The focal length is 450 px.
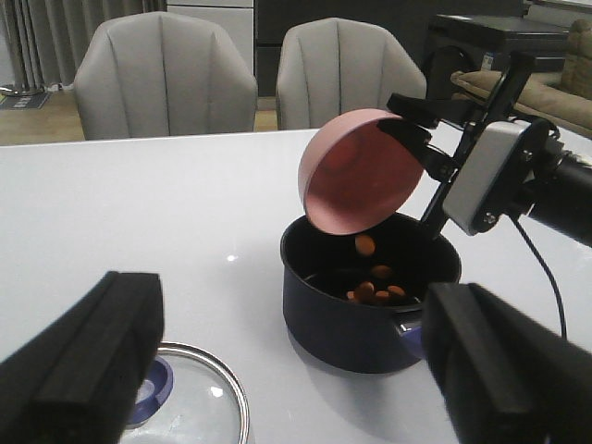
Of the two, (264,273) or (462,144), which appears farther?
(264,273)

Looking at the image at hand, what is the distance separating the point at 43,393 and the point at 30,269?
0.528m

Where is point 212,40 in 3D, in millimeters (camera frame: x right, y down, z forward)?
(-215, -417, 1171)

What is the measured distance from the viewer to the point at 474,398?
0.272 ft

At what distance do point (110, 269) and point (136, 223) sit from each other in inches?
4.01

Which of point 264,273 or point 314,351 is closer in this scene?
point 314,351

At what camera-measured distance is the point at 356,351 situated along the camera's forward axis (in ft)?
1.312

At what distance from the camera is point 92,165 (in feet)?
2.554

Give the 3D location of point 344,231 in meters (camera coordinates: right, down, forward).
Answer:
(0.047, 0.028, 0.450)

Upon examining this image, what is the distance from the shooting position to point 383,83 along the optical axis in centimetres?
130.6

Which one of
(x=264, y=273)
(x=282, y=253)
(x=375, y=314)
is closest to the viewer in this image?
(x=375, y=314)

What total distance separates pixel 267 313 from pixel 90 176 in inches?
16.84

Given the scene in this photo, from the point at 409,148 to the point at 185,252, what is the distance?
327mm

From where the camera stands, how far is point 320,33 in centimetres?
128.1

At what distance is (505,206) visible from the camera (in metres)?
0.284

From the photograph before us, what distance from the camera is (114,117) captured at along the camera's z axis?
42.73 inches

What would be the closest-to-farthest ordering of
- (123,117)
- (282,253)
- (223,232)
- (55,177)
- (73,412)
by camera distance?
(73,412)
(282,253)
(223,232)
(55,177)
(123,117)

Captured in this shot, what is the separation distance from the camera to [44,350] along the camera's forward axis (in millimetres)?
79

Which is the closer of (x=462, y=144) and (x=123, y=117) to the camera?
(x=462, y=144)

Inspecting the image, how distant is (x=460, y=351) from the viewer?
0.089 metres

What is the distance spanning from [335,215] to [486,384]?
372 millimetres

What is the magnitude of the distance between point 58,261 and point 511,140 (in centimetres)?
50.1

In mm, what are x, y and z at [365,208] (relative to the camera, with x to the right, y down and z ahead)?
(70, 5, 462)
